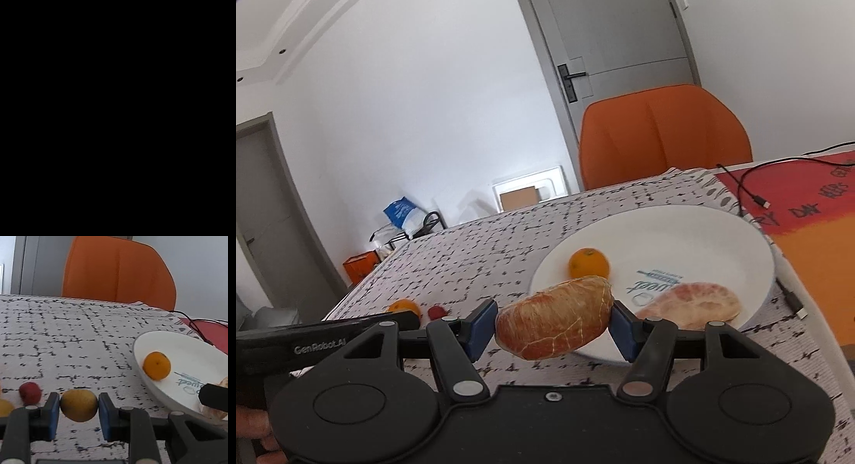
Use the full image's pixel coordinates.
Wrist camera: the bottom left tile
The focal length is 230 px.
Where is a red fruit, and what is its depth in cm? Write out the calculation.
Pixel: (30, 393)
Opposite edges: (20, 396), (42, 390)
Size in the image = sqrt((42 - 20)**2 + (396 - 390)**2) = 23 px
True size ~ 2.4 cm
Depth = focal length * true size / size in the image = 230 * 2.4 / 23 = 24.0 cm
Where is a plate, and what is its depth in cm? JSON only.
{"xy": [190, 350], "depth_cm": 36.5}
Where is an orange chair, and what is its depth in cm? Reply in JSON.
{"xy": [118, 270], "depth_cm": 82.4}
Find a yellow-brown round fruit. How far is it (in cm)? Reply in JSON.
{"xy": [78, 405], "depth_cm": 13.2}
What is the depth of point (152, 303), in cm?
85.5
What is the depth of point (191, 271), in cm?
110.8
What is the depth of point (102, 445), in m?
0.204
